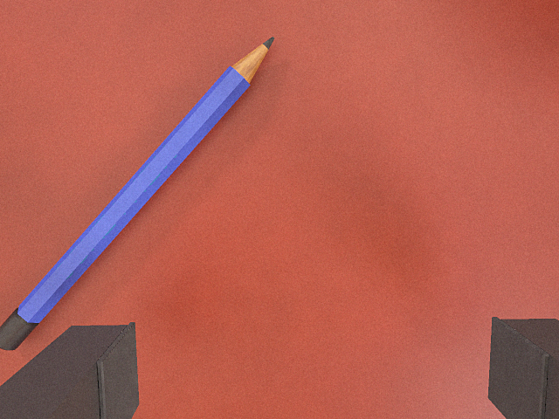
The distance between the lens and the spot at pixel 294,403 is 139 mm.
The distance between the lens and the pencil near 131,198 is 126 mm.
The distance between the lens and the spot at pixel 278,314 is 136 mm.
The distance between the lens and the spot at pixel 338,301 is 136 mm.
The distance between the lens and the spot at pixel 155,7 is 129 mm.
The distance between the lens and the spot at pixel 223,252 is 135 mm.
